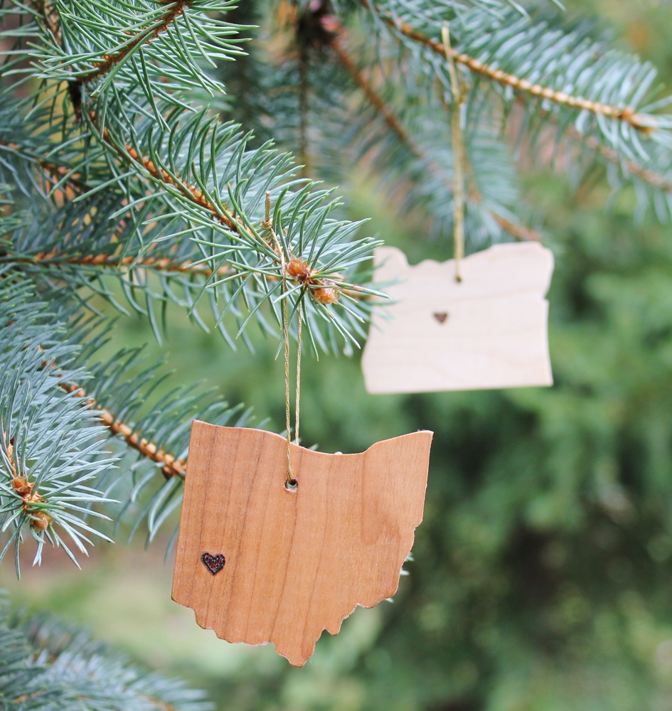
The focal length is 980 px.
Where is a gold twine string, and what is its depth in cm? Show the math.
Pixel: (285, 345)
Opposite edges: (268, 193), (296, 483)
Size in pixels = sqrt((296 - 268)^2 + (483 - 193)^2) = 291 px
Physical size ≈ 8.3 cm
Depth = focal length * physical size / size in pixels = 980 * 8.3 / 291 = 28.0 cm
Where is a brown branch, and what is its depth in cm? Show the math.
Pixel: (236, 225)
Opposite edges: (91, 119), (364, 296)
Size in pixels = sqrt((364 - 91)^2 + (296 - 119)^2) = 325 px
Physical size ≈ 9.2 cm
Depth = focal length * physical size / size in pixels = 980 * 9.2 / 325 = 27.7 cm
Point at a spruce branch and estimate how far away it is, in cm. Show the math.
Pixel: (413, 145)
Opposite edges: (331, 45), (540, 240)
Size in pixels = sqrt((540 - 331)^2 + (240 - 45)^2) = 286 px
Physical size ≈ 13.8 cm
Depth = focal length * physical size / size in pixels = 980 * 13.8 / 286 = 47.3 cm
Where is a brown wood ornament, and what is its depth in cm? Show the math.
Pixel: (292, 533)
Opposite edges: (173, 580), (424, 486)
Size in pixels = sqrt((424 - 173)^2 + (580 - 486)^2) = 268 px
Physical size ≈ 7.9 cm
Depth = focal length * physical size / size in pixels = 980 * 7.9 / 268 = 28.9 cm
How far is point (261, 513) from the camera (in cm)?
28.5
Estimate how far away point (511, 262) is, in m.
0.394
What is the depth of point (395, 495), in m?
0.285
